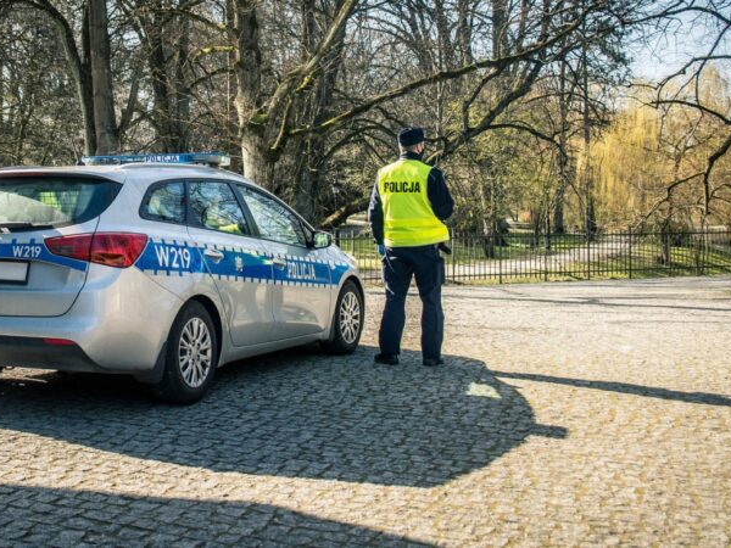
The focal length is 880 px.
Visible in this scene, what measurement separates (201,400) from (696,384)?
3.97 meters

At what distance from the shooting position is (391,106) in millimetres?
22208

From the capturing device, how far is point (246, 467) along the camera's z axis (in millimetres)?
4548

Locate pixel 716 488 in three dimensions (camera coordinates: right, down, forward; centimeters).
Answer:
(172, 105, 435)

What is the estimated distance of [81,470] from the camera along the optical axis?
14.4ft

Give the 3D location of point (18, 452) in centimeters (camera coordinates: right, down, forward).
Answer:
(-189, 97, 471)

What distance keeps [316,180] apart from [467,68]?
23.9 ft

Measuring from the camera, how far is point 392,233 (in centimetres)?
775

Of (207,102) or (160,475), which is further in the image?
(207,102)

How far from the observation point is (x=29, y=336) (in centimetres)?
531

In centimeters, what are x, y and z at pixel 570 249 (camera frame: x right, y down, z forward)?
(557, -68, 2402)

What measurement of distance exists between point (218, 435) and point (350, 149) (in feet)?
58.9

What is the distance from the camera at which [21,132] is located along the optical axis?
80.4 ft

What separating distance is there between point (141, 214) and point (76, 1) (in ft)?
42.3

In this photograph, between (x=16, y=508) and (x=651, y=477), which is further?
(x=651, y=477)

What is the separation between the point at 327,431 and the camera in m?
5.36

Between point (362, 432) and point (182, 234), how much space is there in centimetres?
188

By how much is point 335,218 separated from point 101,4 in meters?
8.69

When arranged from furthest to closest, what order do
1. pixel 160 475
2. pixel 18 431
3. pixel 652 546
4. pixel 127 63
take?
pixel 127 63
pixel 18 431
pixel 160 475
pixel 652 546

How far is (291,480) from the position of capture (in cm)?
433

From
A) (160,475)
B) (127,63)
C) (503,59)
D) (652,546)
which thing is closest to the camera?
(652,546)

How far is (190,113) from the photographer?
21084 millimetres

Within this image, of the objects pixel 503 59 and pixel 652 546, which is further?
pixel 503 59
